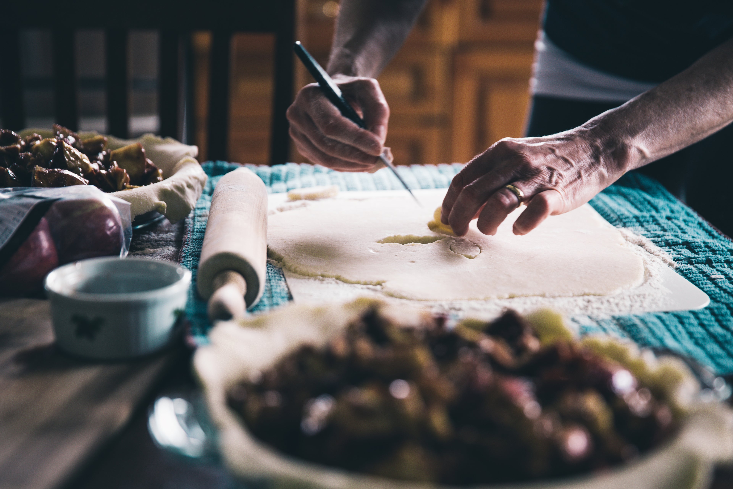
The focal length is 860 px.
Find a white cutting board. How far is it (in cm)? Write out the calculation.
Position in the image: (345, 292)
Edge pixels: (286, 270), (708, 303)
Size in pixels = sqrt((708 - 286)^2 + (303 - 270)^2) = 423 px
Actual size ≈ 36.6 cm
Depth = focal length * actual size / size in pixels = 860 * 36.6 / 423 = 74.4 cm
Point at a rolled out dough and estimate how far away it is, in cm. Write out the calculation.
Position in the image: (443, 257)
Edge pixels: (267, 237), (643, 266)
Size in pixels = sqrt((643 - 267)^2 + (266 - 237)^2) = 377 px
Actual size ≈ 36.4 cm
Depth = focal length * actual size / size in pixels = 860 * 36.4 / 377 = 83.0 cm
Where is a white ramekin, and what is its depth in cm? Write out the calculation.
Position in the image: (116, 305)
Edge pixels: (51, 314), (186, 296)
Size in pixels = sqrt((186 - 51)^2 + (314 - 296)^2) = 136 px
Actual size ≈ 9.4 cm
Depth = focal length * actual size / size in pixels = 860 * 9.4 / 136 = 59.4 cm
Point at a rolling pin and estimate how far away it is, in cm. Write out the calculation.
Position in the image: (234, 245)
Edge pixels: (226, 319), (243, 168)
Size in pixels = sqrt((243 - 226)^2 + (319 - 168)^2) = 152 px
Actual size ≈ 12.2 cm
Depth = focal length * actual size / size in pixels = 860 * 12.2 / 152 = 69.0 cm
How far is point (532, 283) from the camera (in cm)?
76.5
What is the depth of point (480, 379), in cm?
48.4
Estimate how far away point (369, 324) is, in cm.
53.4
